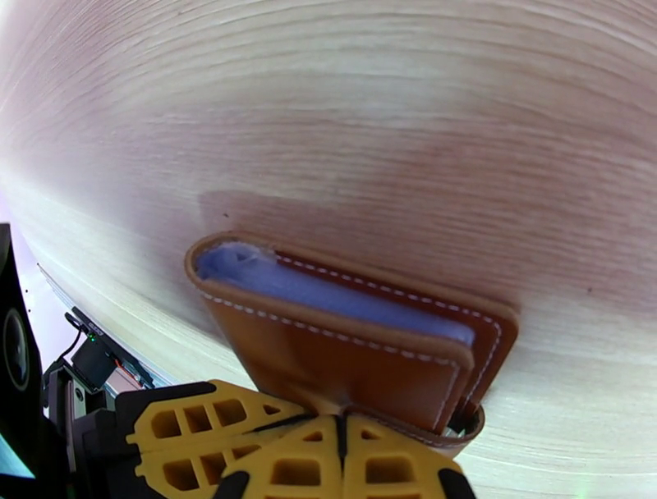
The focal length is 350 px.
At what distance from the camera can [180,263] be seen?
115 mm

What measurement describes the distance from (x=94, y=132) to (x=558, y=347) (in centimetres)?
15.1

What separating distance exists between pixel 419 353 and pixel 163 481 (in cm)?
8.2

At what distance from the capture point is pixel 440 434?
0.280ft

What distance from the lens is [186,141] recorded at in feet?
0.242

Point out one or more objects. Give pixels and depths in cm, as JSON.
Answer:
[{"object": "card holder", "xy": [361, 360], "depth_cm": 7.2}, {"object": "pale grey-blue credit card", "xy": [328, 290], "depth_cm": 7.7}]

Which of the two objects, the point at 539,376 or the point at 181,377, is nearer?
the point at 539,376

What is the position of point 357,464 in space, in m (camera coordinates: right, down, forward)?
(0.004, 0.045, 0.065)

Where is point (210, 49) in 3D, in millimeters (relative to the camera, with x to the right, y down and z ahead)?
(-25, -40, 54)

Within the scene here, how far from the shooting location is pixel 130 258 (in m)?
0.139

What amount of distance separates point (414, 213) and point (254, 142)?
0.034 meters

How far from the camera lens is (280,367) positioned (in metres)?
0.092

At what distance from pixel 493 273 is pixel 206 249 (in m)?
0.067

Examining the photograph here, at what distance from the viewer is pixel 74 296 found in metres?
0.349

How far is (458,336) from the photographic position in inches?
2.68

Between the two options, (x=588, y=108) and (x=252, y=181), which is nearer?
(x=588, y=108)

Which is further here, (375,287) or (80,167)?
(80,167)

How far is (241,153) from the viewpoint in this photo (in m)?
0.069
